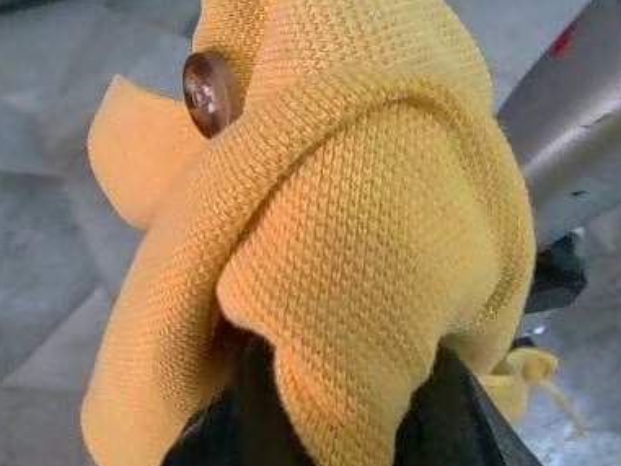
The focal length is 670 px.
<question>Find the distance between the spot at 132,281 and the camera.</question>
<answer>0.095 metres</answer>
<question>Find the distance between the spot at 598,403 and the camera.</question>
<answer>0.768 metres</answer>
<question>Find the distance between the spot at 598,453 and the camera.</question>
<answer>0.738 metres</answer>
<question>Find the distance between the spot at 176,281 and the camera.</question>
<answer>0.076 metres</answer>
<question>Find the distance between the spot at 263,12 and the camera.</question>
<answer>0.093 metres</answer>
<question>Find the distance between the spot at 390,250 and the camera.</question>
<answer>0.067 metres</answer>
